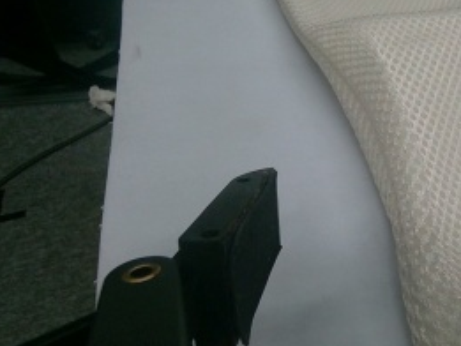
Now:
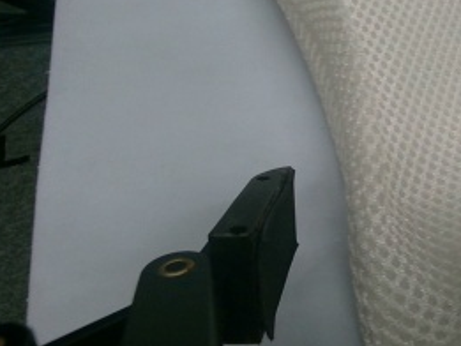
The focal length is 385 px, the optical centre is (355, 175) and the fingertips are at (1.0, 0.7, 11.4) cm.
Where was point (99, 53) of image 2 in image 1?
[156, 107]
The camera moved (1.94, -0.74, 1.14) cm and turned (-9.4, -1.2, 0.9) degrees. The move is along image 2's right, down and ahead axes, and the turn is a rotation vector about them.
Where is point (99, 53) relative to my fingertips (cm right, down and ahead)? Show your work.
In image 1: (156, 107)
Lens distortion: small
Corrected for the turn = (156, 107) rotated by (9.4, 1.2, -0.9) degrees = (156, 44)
Shift in x = 156 - 99 = 57 px
Pixels from centre = 156 - 355 = -199 px
Depth = (focal length · move right - pixels from centre · move ahead) / shift = (385 · 1.94 - (-199) · 1.14) / 57 = (746.9 - (-226.86)) / 57 = 973.76 / 57 = 17.1 cm
Right of the camera ≈ -11.5 cm
Down from the camera ≈ -5.5 cm
Offset = (right, down, depth) - fingertips = (-11.5, -5.5, 17.1) - (1.0, 0.7, 11.4) = (-12.5, -6.2, 5.7) cm
If I closed now, would that point be between the fingertips? no
